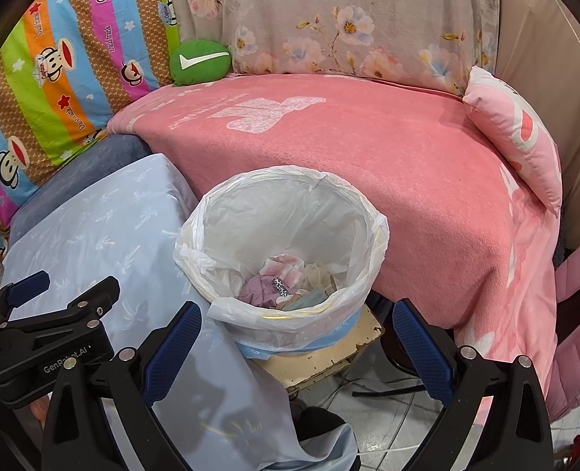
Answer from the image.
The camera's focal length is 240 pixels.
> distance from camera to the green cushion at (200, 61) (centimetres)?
The green cushion at (200, 61) sits about 94.7 cm away.
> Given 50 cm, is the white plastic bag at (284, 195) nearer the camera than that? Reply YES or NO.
YES
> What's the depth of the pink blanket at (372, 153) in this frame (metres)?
It's 0.349 m away.
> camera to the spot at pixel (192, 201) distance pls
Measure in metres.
Estimated at 0.543 m.
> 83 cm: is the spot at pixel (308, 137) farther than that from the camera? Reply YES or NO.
NO
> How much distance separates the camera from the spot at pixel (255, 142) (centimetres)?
About 40.6 cm from the camera.
